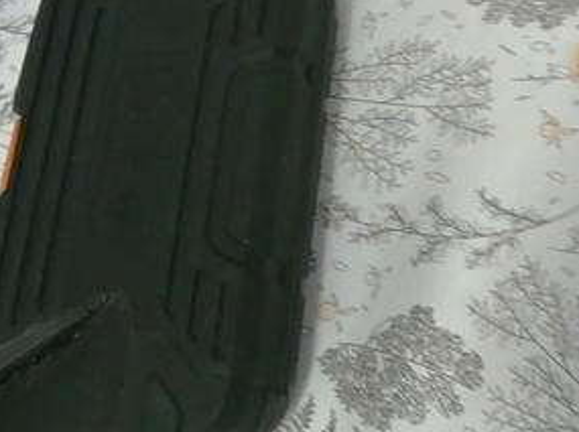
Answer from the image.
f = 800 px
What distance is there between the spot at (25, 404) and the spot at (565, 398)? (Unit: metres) 0.280 m
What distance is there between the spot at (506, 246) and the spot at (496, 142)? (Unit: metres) 0.051 m
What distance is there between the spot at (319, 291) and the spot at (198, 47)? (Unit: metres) 0.126 m
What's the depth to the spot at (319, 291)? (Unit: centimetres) 38.3 cm
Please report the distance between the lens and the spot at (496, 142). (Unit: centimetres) 37.2 cm
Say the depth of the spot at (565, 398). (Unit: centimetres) 33.4 cm
